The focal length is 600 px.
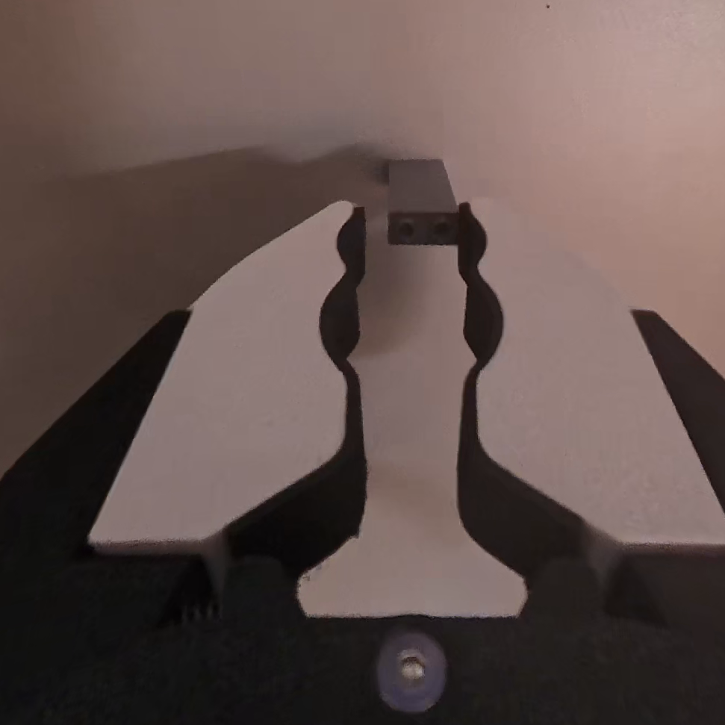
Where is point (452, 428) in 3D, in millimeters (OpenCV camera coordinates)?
(33, 21, 219)

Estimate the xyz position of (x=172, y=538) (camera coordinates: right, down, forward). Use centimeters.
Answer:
(-1.9, 1.7, 7.0)

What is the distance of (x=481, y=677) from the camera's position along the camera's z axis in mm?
54

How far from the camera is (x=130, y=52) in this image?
15.5cm

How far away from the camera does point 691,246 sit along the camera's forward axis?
178 millimetres

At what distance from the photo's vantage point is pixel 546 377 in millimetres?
83

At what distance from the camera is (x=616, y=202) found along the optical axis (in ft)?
0.56

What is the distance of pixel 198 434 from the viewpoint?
79 millimetres

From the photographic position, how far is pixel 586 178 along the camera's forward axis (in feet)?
0.55

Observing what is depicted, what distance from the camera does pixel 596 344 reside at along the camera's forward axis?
0.09 m

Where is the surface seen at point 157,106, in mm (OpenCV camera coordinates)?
(-57, -73, 163)

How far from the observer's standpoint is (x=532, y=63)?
0.495ft
